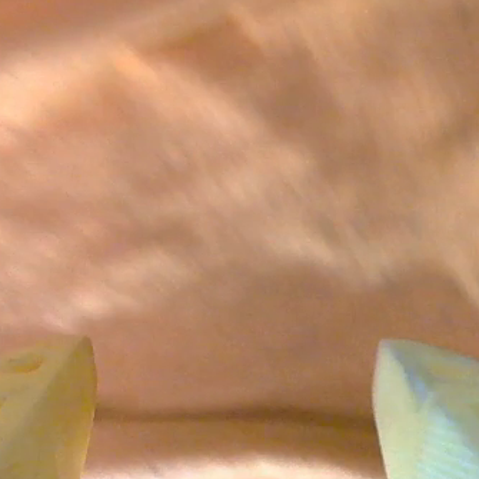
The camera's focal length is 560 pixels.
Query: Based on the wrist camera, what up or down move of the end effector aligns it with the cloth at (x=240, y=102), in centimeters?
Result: 1.8 cm up
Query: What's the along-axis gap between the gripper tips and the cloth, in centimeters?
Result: about 7.5 cm
